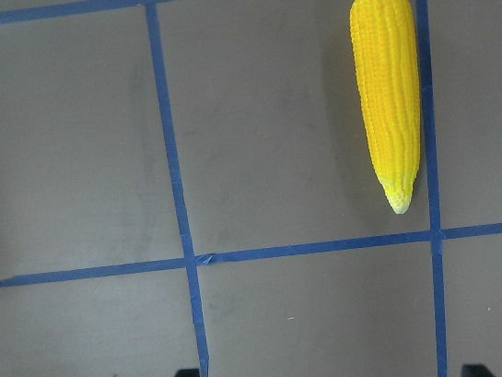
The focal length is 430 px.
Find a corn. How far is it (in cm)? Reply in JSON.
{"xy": [381, 23], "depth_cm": 32.5}
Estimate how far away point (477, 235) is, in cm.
40.1
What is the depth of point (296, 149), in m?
0.39
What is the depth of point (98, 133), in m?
0.38
